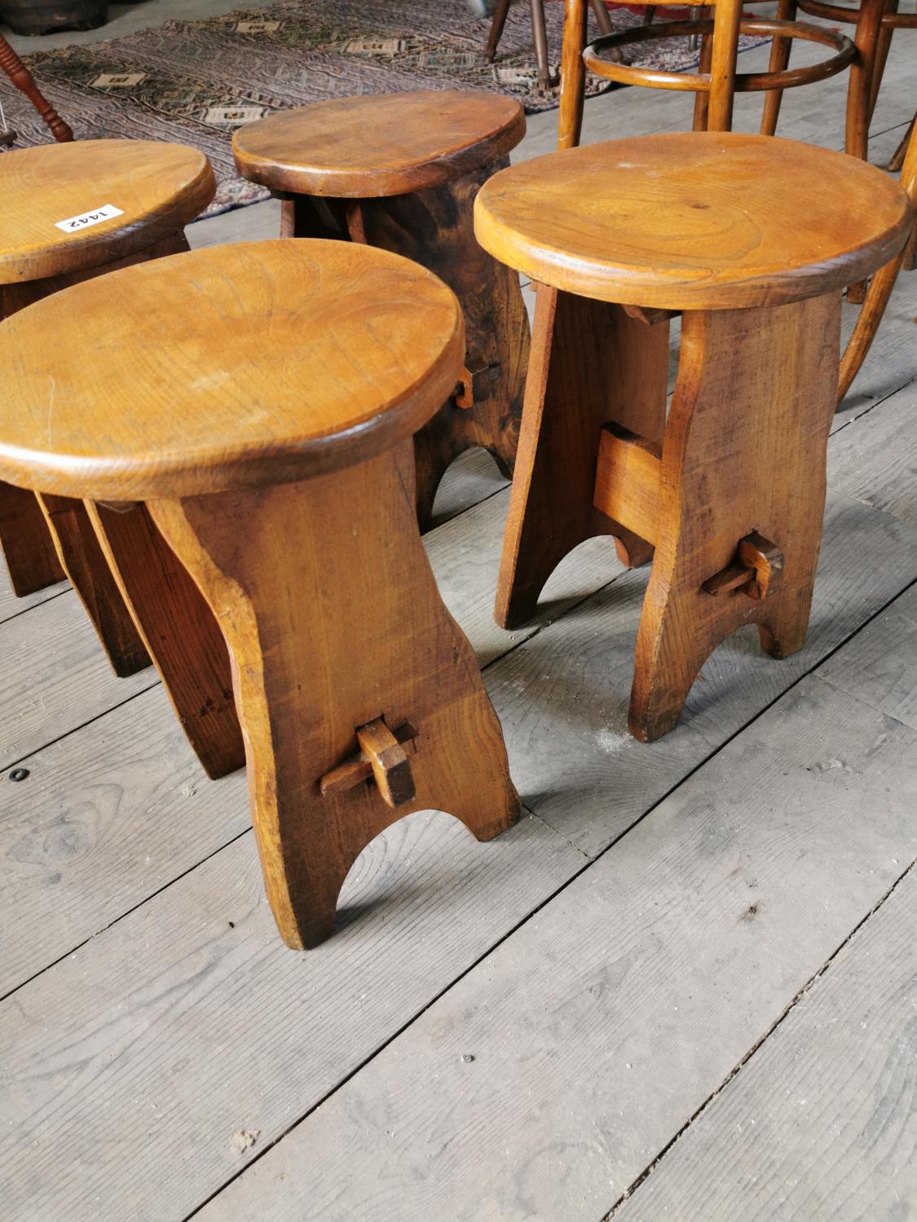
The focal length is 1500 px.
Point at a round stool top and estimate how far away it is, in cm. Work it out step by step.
Position in the image: (376, 143)
Edge pixels: (237, 160), (523, 124)
Size in pixels = √((523 − 237)² + (160 − 124)²) = 288 px
Real size ≈ 30.0 cm
Depth = focal length × real size / size in pixels = 1500 × 30.0 / 288 = 156.2 cm
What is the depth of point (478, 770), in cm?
134.0
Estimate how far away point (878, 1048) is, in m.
1.224
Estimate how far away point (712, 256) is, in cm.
119.4
